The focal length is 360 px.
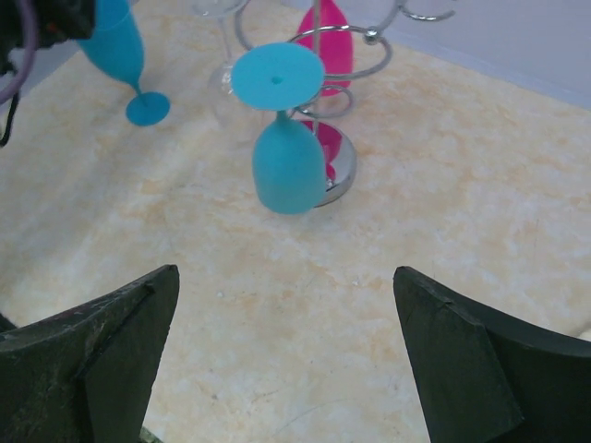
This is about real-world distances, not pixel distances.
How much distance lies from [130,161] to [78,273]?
0.595 feet

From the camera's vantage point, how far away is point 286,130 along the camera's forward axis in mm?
337

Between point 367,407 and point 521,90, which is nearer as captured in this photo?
point 367,407

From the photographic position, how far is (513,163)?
523 mm

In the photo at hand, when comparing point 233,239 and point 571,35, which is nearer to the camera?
point 233,239

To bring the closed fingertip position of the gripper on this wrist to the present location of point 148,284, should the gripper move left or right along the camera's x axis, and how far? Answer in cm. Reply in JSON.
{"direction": "left", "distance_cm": 4.6}

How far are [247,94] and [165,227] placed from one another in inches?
11.11

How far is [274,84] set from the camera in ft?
0.94

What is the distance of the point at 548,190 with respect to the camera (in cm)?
50.2

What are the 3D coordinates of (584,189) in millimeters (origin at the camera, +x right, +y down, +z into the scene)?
(405, -49, 500)

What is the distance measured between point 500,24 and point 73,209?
2.310 ft

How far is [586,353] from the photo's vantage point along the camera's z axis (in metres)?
0.06

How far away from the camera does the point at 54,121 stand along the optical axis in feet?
1.95

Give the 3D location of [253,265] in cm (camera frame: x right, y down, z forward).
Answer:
(-5.4, 5.3, 47.0)

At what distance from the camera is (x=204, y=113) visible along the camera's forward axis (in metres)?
0.59

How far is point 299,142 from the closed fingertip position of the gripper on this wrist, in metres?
0.22

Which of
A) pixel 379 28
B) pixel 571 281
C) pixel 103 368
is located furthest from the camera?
pixel 571 281

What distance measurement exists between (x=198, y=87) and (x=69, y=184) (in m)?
0.26

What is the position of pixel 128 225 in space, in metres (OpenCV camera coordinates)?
(-0.232, 0.002, 0.502)

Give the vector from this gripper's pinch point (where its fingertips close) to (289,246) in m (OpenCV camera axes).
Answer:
(-0.004, 0.009, 0.331)

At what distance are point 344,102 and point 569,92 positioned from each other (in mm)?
358

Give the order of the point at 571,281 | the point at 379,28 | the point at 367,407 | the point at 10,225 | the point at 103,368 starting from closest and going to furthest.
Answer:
1. the point at 103,368
2. the point at 379,28
3. the point at 367,407
4. the point at 571,281
5. the point at 10,225

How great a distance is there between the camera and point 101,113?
1.962 feet

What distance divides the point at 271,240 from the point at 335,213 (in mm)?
96

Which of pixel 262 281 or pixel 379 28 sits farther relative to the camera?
pixel 262 281

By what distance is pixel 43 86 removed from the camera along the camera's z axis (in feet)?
2.07

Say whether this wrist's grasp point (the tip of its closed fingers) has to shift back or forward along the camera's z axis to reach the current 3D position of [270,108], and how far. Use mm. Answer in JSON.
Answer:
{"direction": "forward", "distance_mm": 122}
